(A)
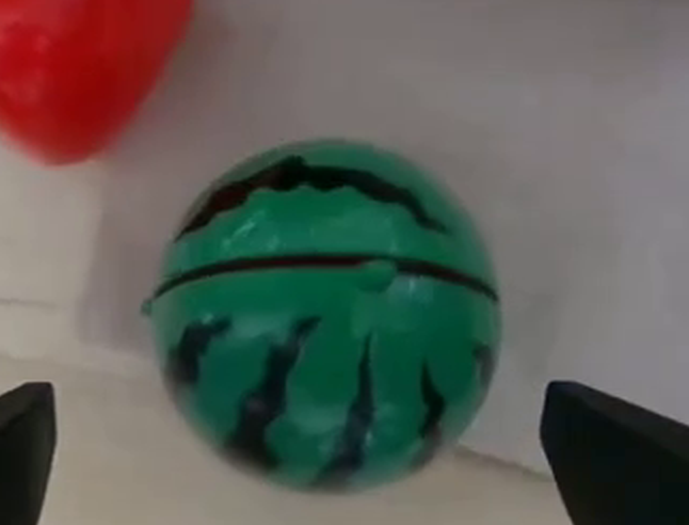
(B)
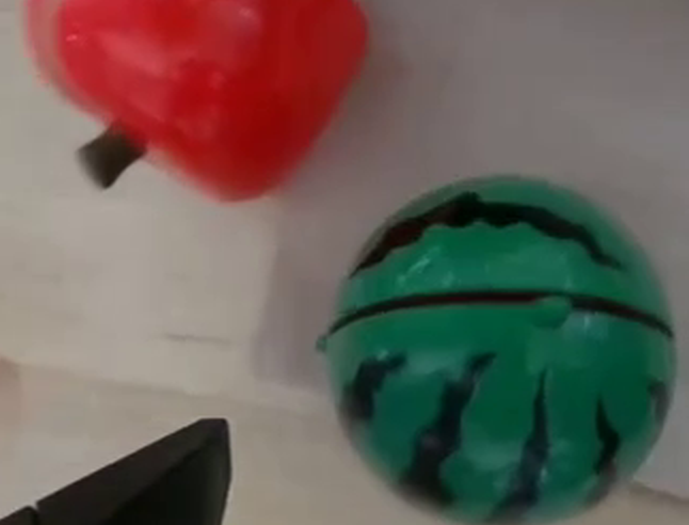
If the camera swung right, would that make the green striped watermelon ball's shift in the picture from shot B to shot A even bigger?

yes

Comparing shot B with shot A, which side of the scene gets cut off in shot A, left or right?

left

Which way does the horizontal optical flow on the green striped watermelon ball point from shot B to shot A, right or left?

left

